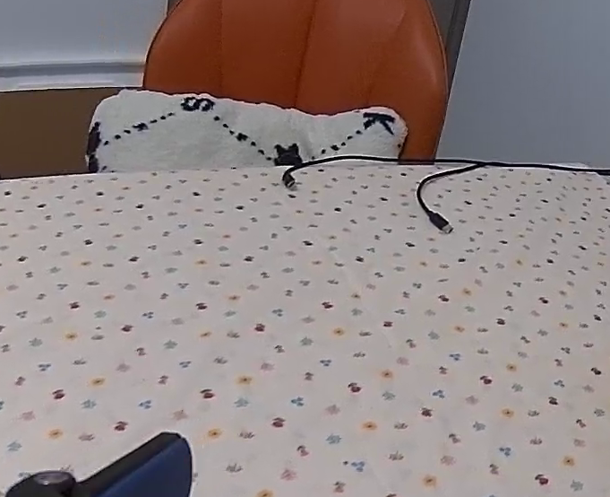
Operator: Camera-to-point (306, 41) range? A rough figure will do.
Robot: 105 centimeters
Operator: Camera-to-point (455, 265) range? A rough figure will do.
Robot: 54 centimeters
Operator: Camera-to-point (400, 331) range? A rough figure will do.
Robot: 45 centimeters
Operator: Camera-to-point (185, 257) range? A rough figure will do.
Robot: 50 centimeters
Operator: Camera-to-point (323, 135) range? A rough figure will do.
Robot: 97 centimeters
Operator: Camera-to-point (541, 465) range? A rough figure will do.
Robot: 35 centimeters
